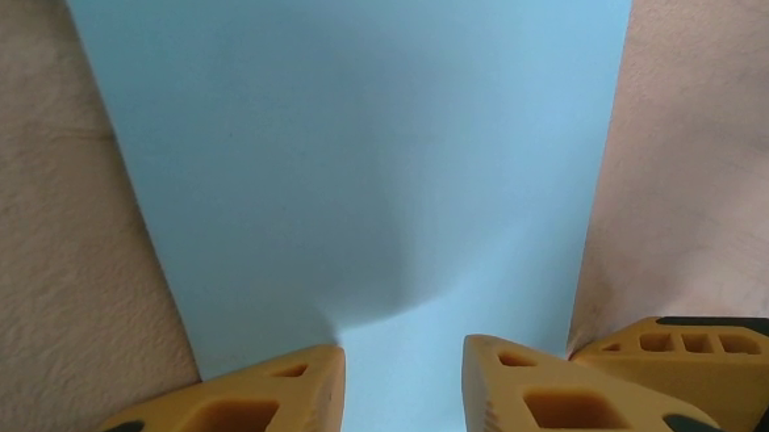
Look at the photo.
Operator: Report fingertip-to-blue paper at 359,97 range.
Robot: Close to 5 centimeters.
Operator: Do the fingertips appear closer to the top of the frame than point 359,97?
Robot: No.
